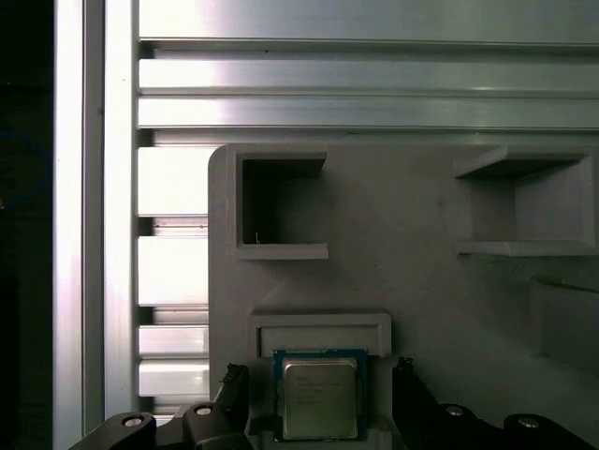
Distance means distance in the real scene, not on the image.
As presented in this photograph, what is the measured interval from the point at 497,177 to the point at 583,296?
2.21 inches

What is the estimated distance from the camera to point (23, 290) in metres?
0.990

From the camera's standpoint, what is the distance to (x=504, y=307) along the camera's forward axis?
0.163 m

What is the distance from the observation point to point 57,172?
16.4 cm

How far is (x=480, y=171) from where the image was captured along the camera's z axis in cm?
14.7

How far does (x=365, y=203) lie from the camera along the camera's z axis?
0.529ft

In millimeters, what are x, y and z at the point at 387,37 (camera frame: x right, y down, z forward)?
(41, -88, 170)

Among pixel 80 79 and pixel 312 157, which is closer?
pixel 312 157

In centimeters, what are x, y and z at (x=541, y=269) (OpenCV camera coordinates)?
(10.8, 1.8, 16.4)

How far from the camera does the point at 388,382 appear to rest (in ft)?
0.517

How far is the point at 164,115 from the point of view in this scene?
16.7cm

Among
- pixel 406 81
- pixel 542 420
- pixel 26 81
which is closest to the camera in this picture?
pixel 542 420

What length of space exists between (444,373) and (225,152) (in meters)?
0.136

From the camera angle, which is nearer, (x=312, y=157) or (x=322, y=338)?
(x=312, y=157)

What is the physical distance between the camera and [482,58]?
17.3cm

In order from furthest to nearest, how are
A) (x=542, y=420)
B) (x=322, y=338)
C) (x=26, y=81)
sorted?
(x=26, y=81) > (x=322, y=338) > (x=542, y=420)

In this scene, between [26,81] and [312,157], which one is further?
[26,81]

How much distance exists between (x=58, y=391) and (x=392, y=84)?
0.671 ft

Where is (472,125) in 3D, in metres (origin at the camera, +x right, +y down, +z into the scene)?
(0.080, -0.048, 0.171)

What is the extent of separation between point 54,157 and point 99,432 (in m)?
0.124

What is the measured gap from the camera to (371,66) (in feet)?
0.559

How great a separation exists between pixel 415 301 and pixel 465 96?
0.098 meters

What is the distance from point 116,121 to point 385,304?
0.474 ft
